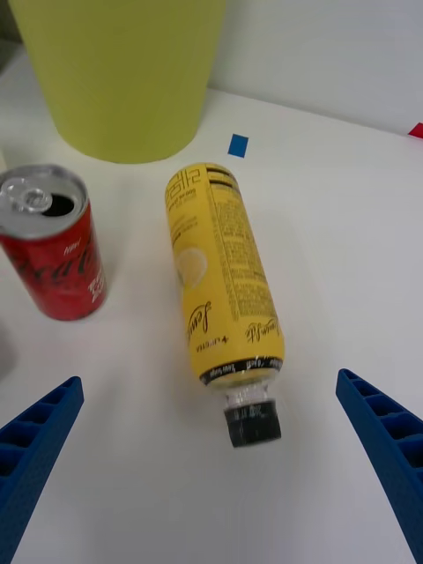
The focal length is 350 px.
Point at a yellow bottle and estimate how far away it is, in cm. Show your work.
Pixel: (226, 282)
Edge pixels: (183, 311), (271, 297)
Span in the image = √((271 - 183)² + (311 - 297)²) = 89 px
True span ≈ 5.9 cm
Depth = focal length · true span / span in the image = 350 · 5.9 / 89 = 23.2 cm
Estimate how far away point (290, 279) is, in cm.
30.6
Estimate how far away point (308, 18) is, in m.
0.362
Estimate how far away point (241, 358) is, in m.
0.199
